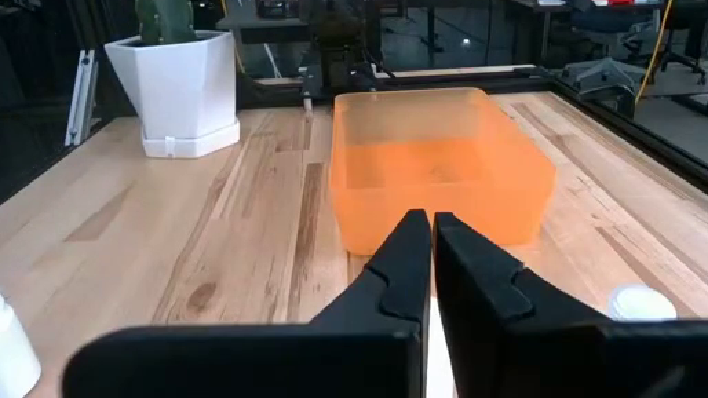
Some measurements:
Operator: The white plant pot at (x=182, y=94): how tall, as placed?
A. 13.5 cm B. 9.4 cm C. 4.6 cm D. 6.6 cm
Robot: A
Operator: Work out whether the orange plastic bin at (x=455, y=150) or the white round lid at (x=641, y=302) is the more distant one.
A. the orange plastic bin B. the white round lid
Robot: A
